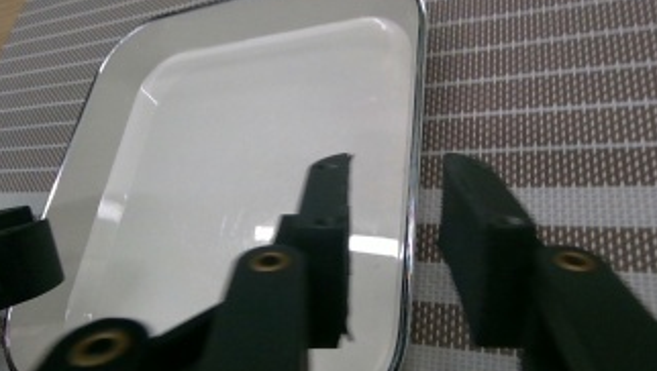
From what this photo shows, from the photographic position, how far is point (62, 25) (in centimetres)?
27.8

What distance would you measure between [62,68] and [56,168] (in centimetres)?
6.9

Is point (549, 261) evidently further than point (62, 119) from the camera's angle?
No

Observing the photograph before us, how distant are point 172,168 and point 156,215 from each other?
2.0 cm

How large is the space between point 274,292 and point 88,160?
0.536ft

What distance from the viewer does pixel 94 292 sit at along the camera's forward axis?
184 millimetres

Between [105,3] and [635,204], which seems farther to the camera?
[105,3]

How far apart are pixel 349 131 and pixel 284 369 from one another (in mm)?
113

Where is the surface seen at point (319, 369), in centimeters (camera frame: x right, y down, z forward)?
(-0.2, 5.4, 13.3)

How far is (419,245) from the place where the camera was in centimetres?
13.2

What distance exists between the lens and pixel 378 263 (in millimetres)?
136

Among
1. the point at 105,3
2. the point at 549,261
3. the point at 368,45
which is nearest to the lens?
the point at 549,261

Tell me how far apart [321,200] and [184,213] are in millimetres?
107

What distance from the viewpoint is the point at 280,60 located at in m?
0.184

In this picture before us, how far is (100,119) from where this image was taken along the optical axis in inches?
7.90

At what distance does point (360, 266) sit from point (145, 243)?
0.092m

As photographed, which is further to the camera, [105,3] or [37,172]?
[105,3]

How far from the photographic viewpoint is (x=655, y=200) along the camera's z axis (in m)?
0.108

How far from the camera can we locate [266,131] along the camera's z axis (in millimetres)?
174

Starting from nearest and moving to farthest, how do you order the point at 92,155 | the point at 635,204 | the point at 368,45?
1. the point at 635,204
2. the point at 368,45
3. the point at 92,155

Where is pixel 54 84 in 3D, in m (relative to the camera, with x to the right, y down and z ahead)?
(-0.153, -0.057, 0.256)

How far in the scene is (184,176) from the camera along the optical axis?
185 mm

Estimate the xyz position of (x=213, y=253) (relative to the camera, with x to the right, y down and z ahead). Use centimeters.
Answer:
(-4.1, 2.4, 16.5)
